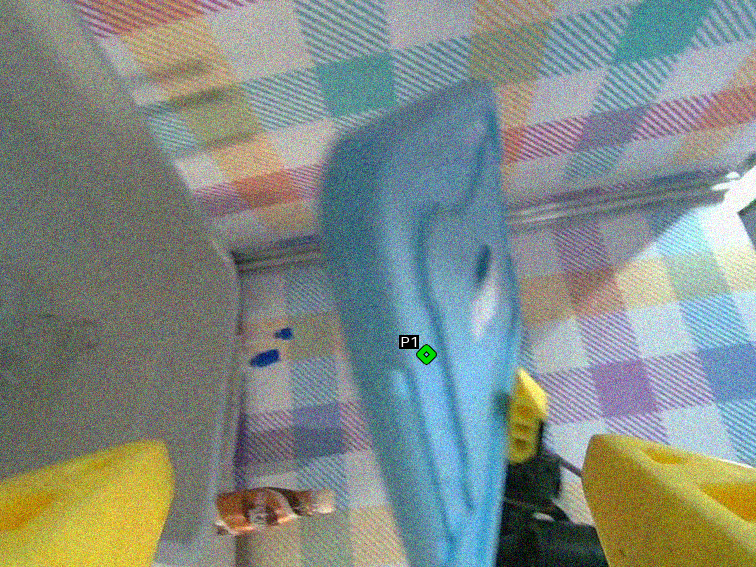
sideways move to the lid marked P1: right: 0.020 meters
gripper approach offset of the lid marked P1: 0.076 meters
